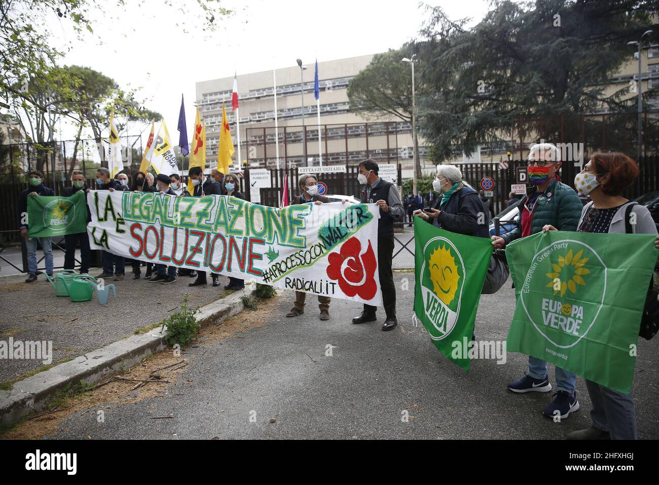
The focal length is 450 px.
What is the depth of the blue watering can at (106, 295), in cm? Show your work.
Edge pixels: (105, 284), (105, 304)
True span ≈ 28.6 cm
Apparent span = 304 - 284 = 20 px
Depth = focal length × true span / apparent span = 450 × 28.6 / 20 = 643.5 cm
